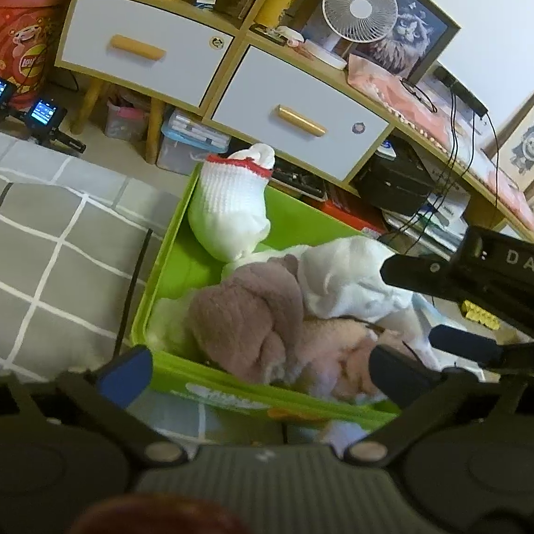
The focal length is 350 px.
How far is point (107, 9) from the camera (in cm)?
51.9
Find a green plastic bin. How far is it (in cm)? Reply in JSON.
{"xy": [183, 265], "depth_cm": 30.6}
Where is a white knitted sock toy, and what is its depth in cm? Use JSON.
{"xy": [228, 219], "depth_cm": 28.1}
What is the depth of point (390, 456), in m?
0.057
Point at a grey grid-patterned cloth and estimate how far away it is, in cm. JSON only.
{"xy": [33, 305], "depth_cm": 20.8}
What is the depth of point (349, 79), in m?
0.722
